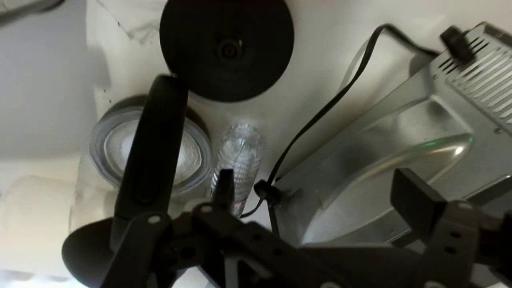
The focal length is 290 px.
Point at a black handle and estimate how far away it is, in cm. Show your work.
Position in the image: (150, 170)
Opposite edges: (127, 160), (175, 171)
Size in the image = sqrt((175 - 127)^2 + (171 - 160)^2) = 49 px
Actual size ≈ 3.6 cm
Depth = focal length * actual size / size in the image = 290 * 3.6 / 49 = 21.3 cm
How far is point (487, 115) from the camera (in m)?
0.290
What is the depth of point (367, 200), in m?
0.314
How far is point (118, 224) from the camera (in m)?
0.200
